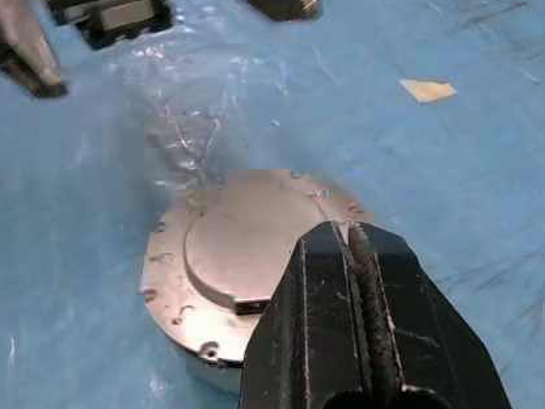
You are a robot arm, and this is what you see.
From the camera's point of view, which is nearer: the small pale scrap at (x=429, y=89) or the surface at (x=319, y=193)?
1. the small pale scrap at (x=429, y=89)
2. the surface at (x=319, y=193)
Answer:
2. the surface at (x=319, y=193)
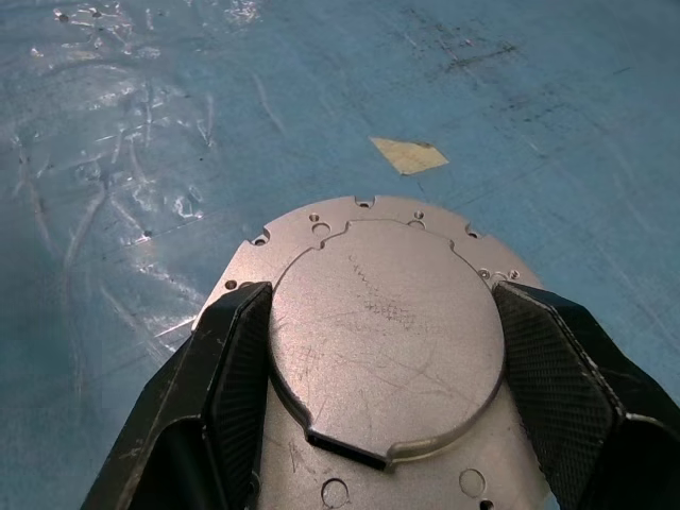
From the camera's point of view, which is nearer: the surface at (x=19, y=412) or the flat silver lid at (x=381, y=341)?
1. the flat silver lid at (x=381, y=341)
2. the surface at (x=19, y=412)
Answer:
1. the flat silver lid at (x=381, y=341)
